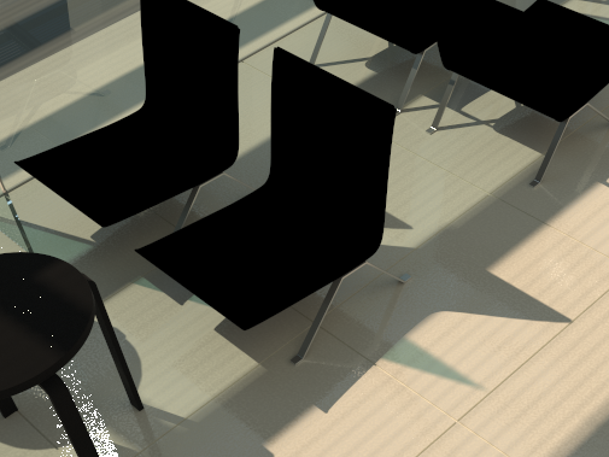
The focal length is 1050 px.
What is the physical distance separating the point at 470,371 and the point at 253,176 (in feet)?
5.57

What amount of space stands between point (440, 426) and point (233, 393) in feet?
2.83

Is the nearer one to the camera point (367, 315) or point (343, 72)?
point (367, 315)

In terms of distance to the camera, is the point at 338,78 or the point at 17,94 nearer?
the point at 338,78

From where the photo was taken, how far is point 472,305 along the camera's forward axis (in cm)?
446

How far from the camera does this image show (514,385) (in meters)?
4.09

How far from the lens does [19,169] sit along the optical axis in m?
5.48

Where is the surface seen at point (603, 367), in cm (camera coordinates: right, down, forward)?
(120, 55, 409)

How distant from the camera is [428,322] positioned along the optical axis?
4.41m

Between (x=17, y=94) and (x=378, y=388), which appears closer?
(x=378, y=388)

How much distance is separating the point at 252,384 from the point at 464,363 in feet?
2.85

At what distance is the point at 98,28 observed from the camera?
5.46 m

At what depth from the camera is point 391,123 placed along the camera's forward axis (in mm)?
4115

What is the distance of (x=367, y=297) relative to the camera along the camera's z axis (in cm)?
458

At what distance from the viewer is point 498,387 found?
409 cm

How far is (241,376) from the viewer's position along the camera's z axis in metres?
4.32

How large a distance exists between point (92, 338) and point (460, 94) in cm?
235

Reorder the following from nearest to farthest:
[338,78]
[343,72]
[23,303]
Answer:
[23,303] → [338,78] → [343,72]

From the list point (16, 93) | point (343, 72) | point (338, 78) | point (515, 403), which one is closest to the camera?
point (515, 403)

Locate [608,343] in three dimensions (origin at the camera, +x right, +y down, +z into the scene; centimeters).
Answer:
(124, 46, 419)

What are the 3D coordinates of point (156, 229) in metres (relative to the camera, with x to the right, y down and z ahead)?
(-0.70, 0.02, 5.12)

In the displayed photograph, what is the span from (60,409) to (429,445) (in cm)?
137

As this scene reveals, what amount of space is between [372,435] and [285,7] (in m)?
3.04
